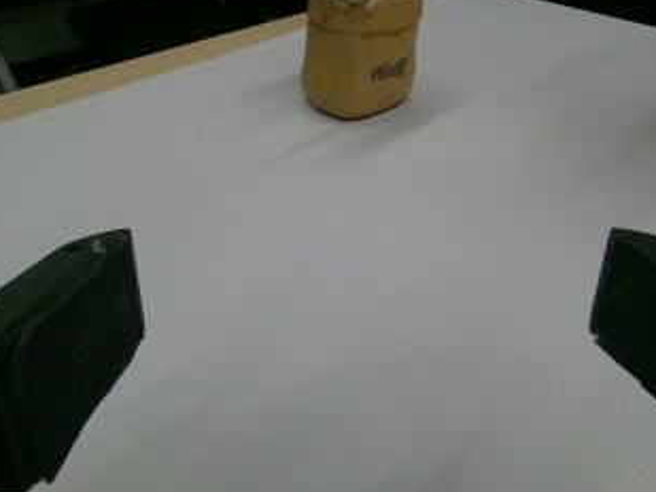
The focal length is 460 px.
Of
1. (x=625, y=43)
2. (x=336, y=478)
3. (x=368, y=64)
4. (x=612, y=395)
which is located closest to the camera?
(x=336, y=478)

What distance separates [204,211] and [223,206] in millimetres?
11

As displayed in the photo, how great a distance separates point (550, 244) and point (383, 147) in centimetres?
12.3

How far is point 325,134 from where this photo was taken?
0.316 metres

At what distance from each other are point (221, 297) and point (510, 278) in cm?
13.6

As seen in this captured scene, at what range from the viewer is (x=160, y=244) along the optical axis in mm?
236

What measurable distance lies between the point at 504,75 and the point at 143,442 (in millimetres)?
381

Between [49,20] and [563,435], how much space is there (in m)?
1.667

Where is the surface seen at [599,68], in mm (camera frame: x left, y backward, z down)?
(-241, -401, -157)

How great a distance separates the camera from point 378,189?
27.0cm

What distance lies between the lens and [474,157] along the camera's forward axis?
296 millimetres

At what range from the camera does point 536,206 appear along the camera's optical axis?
25.9 centimetres

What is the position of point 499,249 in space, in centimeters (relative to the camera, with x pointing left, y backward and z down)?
(-8.8, -23.3, 0.2)

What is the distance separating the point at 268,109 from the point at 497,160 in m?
0.168

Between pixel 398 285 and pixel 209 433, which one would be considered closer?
pixel 209 433

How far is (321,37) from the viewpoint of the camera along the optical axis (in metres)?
0.304

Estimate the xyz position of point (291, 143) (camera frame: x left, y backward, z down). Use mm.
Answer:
(24, -309, -69)

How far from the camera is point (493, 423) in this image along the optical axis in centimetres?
16.6

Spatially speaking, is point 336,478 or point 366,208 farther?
point 366,208

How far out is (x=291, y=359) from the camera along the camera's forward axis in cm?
18.7

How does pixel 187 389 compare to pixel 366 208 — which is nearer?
pixel 187 389

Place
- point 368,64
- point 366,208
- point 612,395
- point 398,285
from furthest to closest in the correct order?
point 368,64, point 366,208, point 398,285, point 612,395

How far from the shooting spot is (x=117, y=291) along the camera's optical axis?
0.075m
